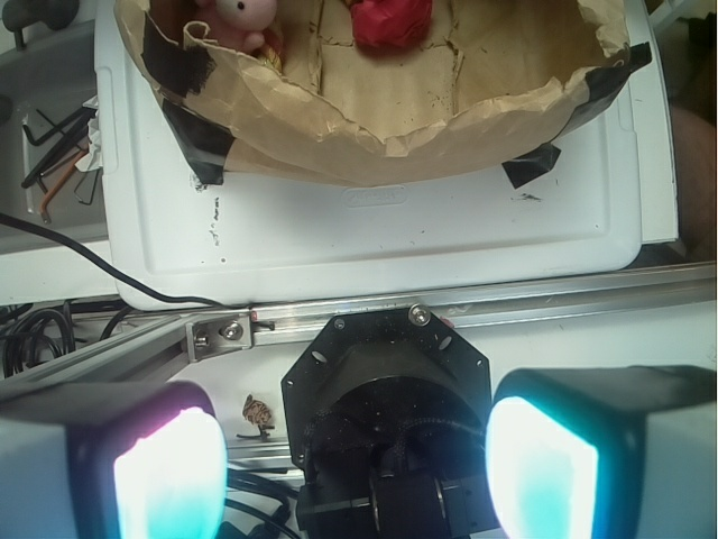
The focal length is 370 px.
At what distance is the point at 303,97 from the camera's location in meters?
0.150

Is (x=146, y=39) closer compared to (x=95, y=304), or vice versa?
(x=146, y=39)

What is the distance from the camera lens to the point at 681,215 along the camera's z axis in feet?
0.948

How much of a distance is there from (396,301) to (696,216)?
10.78 inches

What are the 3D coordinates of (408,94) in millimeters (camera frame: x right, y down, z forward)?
(53, -139, 283)

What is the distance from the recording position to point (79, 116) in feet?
0.939

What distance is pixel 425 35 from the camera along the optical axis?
27.4cm

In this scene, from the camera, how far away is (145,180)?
279 mm

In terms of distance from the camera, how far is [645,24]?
263 millimetres

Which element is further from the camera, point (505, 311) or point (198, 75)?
point (505, 311)

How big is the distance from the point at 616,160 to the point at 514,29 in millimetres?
133

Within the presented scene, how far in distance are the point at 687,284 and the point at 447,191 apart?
8.88 inches

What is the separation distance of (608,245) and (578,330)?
2.88 inches

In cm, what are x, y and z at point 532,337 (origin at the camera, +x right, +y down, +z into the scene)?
(15.2, 5.0, 28.8)

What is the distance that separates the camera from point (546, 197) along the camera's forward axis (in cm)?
28.8

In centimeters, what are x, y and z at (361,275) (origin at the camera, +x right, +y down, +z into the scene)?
(1.6, 0.1, 28.3)

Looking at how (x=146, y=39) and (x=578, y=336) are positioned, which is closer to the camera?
(x=146, y=39)

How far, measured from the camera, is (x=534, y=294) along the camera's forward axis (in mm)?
285

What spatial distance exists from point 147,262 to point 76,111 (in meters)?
0.143

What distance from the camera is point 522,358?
28.8cm

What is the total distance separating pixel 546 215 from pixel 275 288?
0.221 meters
